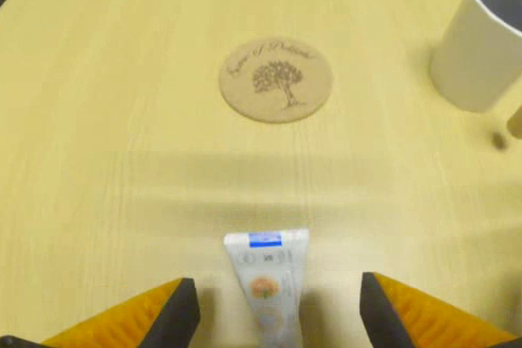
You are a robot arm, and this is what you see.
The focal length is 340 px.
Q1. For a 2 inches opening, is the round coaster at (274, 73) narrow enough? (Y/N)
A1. N

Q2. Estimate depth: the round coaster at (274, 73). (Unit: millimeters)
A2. ~327 millimeters

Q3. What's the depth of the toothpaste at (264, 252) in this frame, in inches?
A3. ~8.0 inches

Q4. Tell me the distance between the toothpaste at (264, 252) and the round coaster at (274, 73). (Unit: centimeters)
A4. ~19.4 centimeters

